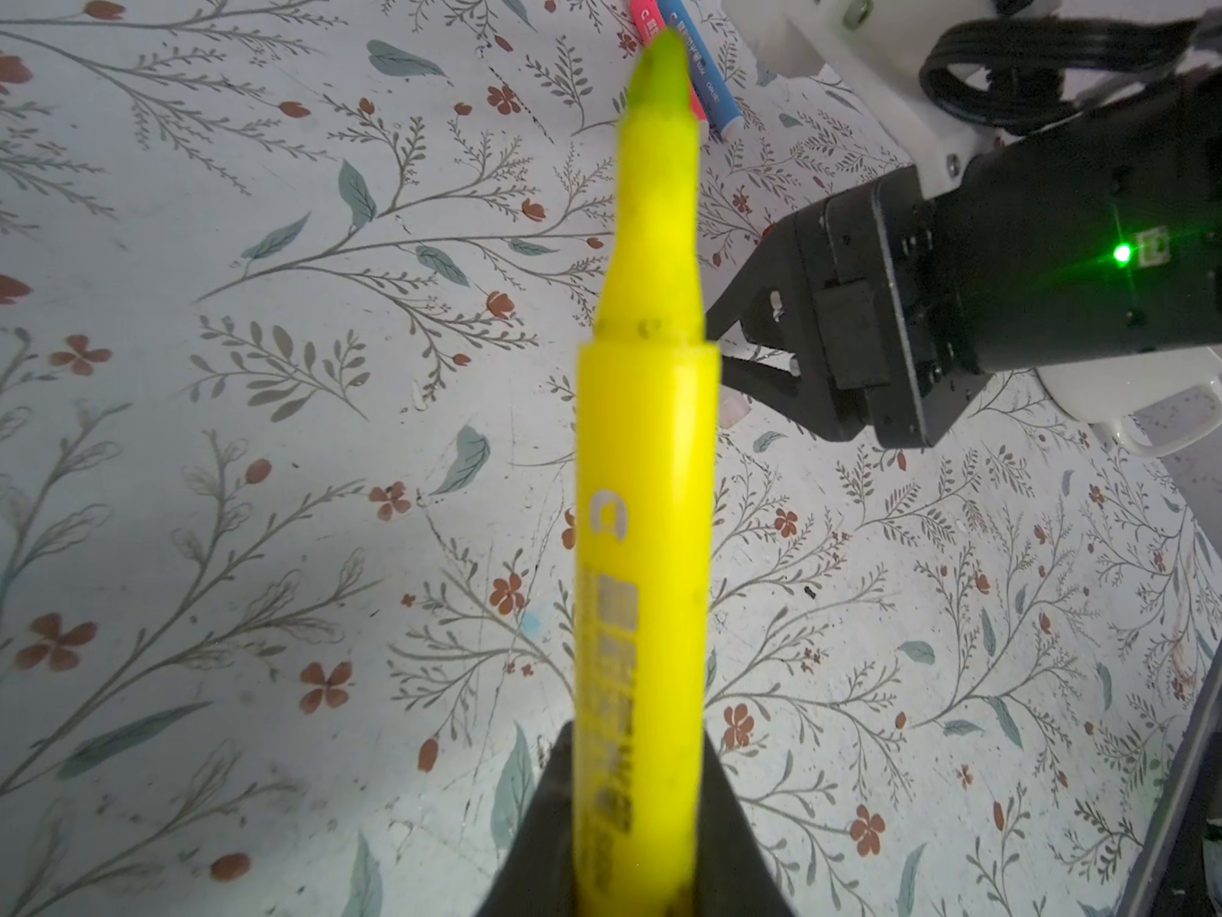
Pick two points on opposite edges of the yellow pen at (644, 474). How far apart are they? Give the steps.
Actual size: about 1.4 cm
Edges: (577, 471), (712, 478)
Size in pixels = sqrt((712 - 577)^2 + (478 - 471)^2) = 135 px
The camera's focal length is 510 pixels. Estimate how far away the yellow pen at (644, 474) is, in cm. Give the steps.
Distance = focal length * actual size / size in pixels = 510 * 1.4 / 135 = 5.3 cm
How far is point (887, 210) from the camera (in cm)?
13.0
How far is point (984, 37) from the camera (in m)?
0.122
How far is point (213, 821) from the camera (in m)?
0.133
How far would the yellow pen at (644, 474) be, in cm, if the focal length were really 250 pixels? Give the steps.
Distance = focal length * actual size / size in pixels = 250 * 1.4 / 135 = 2.6 cm
